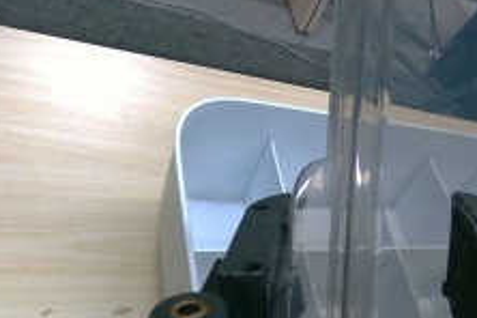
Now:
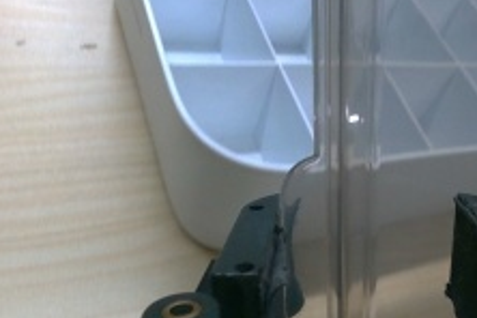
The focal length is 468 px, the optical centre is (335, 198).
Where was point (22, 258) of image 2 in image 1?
out of view
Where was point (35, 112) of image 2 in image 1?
out of view
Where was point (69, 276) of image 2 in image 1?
out of view
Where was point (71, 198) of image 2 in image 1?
out of view
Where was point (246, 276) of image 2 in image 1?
on the gripper
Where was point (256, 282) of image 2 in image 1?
on the gripper
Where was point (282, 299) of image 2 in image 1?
on the gripper
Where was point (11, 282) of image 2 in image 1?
out of view
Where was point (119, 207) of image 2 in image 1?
out of view
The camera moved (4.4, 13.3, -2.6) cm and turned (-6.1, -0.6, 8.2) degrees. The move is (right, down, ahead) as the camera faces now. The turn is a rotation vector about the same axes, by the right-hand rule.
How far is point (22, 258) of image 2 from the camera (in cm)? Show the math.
Same point in image 1: out of view, so can't triangulate
Depth by eye ≈ 19.2 cm
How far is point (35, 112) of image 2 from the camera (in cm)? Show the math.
Same point in image 1: out of view, so can't triangulate
Depth by eye ≈ 23.1 cm
